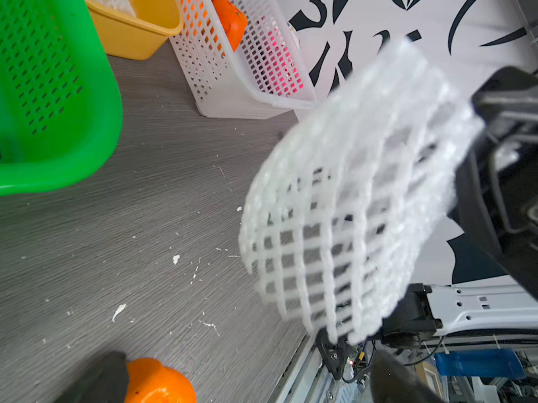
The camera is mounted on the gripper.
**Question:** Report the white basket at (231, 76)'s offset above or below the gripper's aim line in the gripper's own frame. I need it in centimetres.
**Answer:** 8.5 cm up

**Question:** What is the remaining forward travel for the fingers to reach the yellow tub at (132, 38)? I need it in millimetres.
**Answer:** 279 mm

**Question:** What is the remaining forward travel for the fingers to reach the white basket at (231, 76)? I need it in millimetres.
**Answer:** 292 mm

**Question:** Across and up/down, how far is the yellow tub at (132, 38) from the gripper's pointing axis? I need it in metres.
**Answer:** 0.119 m left and 0.120 m up

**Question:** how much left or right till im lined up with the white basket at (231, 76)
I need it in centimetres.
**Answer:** 1.3 cm left

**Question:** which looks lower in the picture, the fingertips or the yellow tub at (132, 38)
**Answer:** the fingertips

